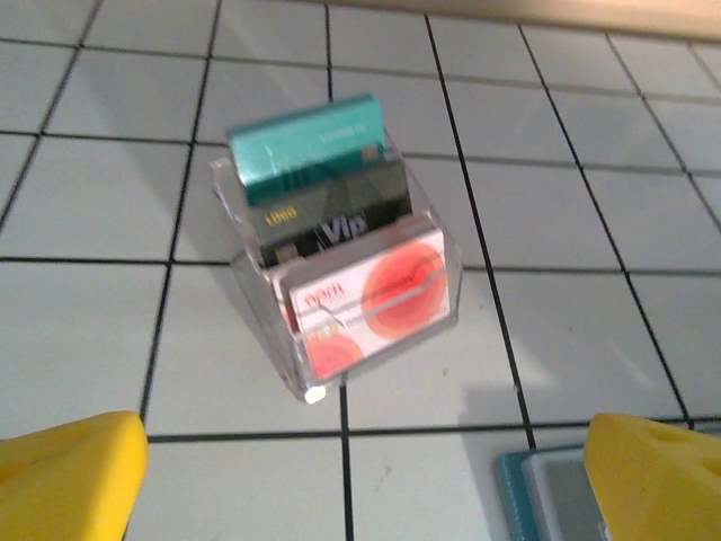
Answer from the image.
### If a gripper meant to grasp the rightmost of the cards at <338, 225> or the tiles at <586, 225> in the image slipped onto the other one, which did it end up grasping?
the cards

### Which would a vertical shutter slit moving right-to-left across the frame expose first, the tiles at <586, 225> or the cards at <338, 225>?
the tiles

